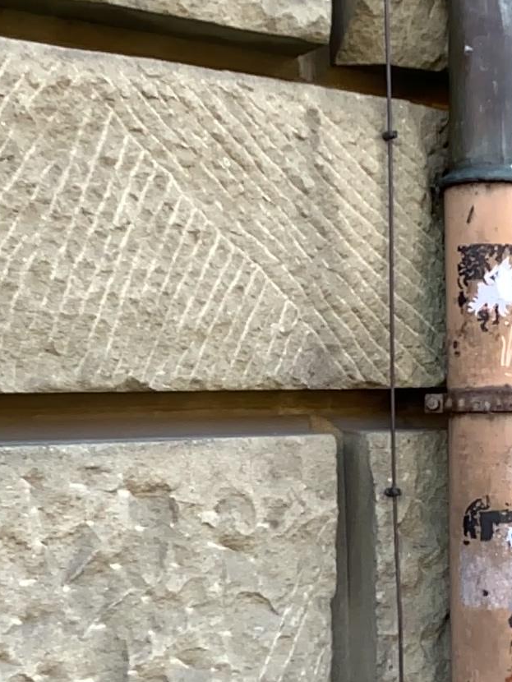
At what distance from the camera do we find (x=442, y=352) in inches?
78.3

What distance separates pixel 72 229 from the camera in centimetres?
172

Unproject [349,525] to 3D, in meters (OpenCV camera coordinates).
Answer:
(0.14, 0.27, 1.93)

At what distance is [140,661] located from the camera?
174 cm

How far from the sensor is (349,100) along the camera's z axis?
1.95 metres

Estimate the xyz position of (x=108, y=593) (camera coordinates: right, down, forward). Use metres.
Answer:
(-0.19, 0.33, 1.72)

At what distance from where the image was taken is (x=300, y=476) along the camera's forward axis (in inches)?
74.5

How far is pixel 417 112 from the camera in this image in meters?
2.01

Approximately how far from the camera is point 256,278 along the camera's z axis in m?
1.85

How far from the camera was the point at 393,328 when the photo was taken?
1986 mm

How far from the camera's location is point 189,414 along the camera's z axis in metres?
1.86
